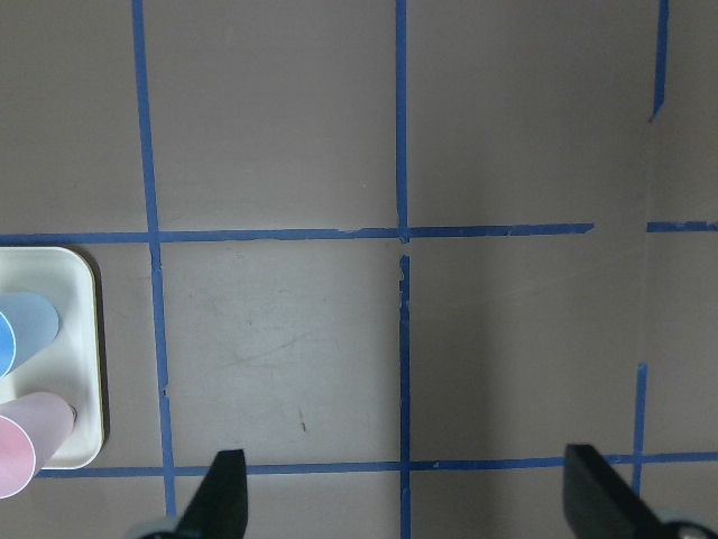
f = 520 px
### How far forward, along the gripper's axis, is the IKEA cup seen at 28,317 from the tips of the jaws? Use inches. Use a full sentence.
The fingertips would draw even with the IKEA cup seen at 28,317 after a forward move of 11.5 inches.

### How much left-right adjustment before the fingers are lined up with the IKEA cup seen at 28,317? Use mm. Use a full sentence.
In the left-right direction, the IKEA cup seen at 28,317 is displaced from the claw by 308 millimetres left.

